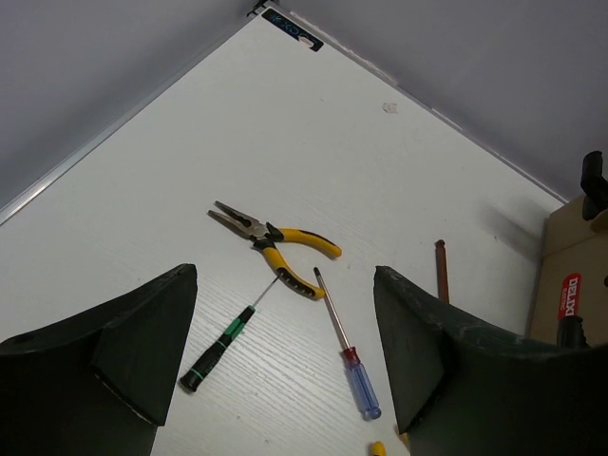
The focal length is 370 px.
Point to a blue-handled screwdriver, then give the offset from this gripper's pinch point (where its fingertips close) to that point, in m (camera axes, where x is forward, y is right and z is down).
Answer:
(359, 385), offset (0.238, 0.071, 0.143)

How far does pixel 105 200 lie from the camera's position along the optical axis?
0.401 m

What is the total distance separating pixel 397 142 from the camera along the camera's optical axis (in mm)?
585

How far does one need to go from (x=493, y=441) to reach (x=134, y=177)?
1.419 feet

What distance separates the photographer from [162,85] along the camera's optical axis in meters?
0.490

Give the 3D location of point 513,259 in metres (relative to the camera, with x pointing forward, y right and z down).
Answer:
(0.551, 0.323, 0.042)

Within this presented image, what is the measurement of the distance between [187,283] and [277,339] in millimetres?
271

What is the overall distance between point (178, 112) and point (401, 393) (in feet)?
1.513

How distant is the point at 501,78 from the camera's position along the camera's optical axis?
1.940 ft

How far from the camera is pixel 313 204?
482 millimetres

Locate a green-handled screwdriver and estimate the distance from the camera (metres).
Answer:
(220, 344), 0.363 metres

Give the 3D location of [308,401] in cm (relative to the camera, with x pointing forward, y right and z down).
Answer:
(37.5, 1.2, 17.1)

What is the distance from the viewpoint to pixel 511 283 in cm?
53.0

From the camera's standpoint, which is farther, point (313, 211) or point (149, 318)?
point (313, 211)

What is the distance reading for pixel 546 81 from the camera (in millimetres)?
563

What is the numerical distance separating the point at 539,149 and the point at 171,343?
0.724 m

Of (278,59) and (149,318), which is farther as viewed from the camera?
(278,59)

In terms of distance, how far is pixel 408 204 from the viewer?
0.534 meters
